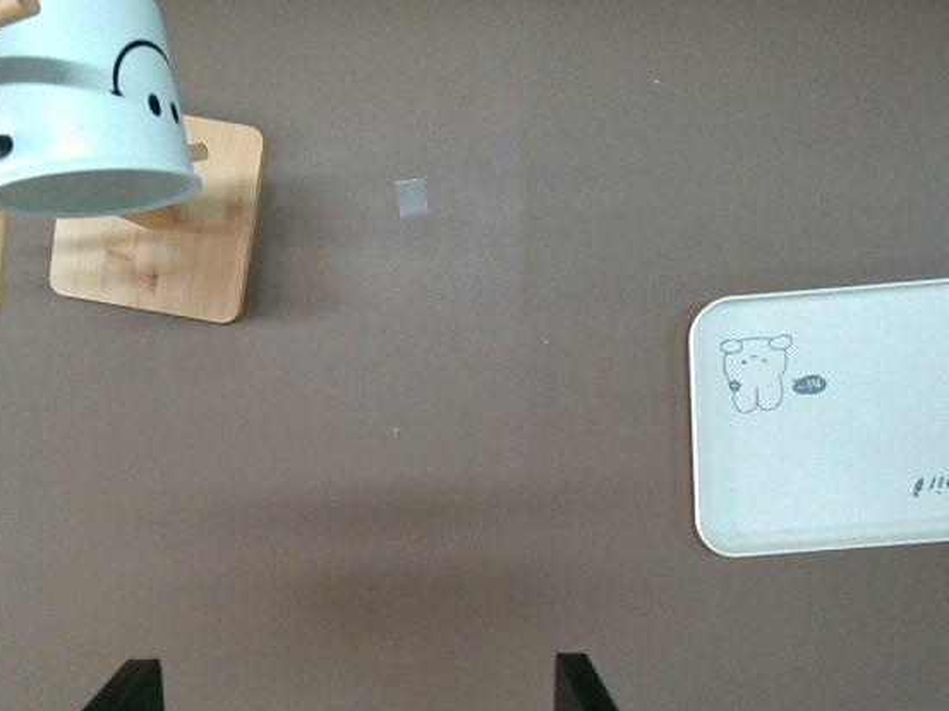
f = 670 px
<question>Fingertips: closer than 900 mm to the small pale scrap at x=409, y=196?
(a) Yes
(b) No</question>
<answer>a</answer>
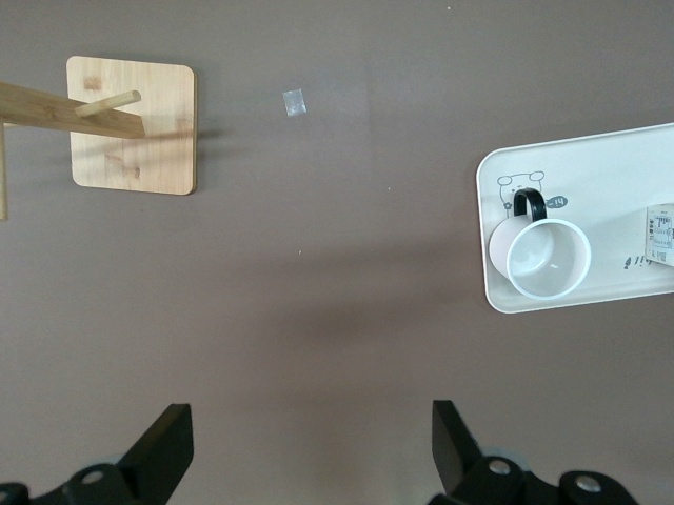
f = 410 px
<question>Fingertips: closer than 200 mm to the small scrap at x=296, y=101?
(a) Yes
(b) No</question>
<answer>b</answer>
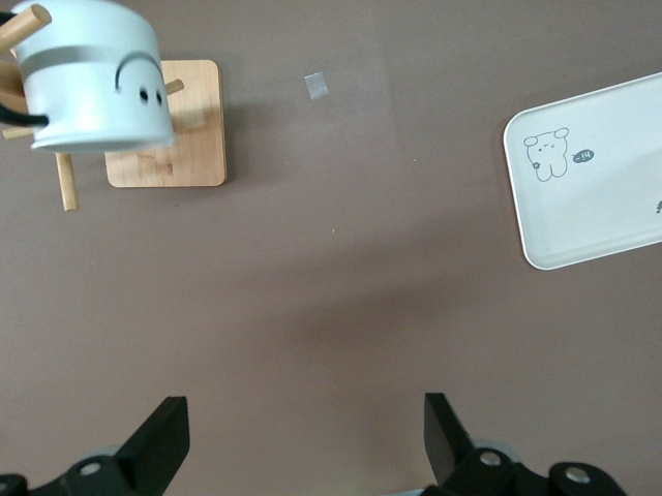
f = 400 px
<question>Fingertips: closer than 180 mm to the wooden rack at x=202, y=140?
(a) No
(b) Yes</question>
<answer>a</answer>
